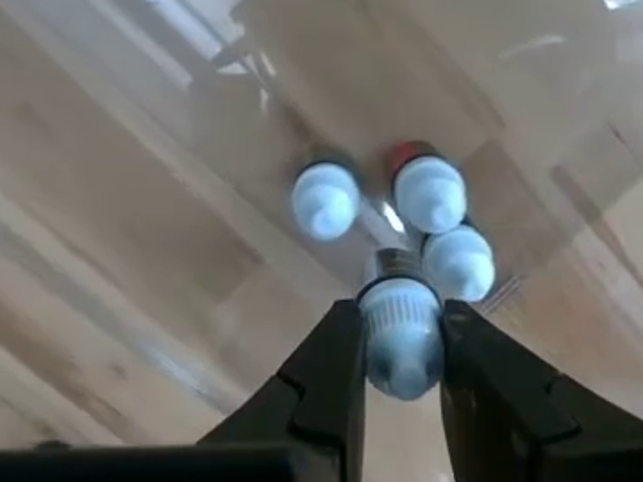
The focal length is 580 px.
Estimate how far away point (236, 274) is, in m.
0.195
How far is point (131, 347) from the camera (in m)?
0.202
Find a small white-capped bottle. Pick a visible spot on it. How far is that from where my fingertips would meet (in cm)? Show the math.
Where the fingertips would meet: pixel (405, 324), depth ≈ 10.9 cm
Small white-capped bottle: pixel (429, 186), depth ≈ 14.9 cm
Ahead = object depth - fingertip depth = 14.9 - 10.9 = 4.0 cm
Right of the fingertips ≈ 1.0 cm
Down from the fingertips ≈ -2.8 cm
Straight-line distance = sqrt(ahead^2 + right^2 + down^2) = sqrt(4.0^2 + 1.0^2 + (-2.8)^2) = 5.0 cm
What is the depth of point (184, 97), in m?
0.176
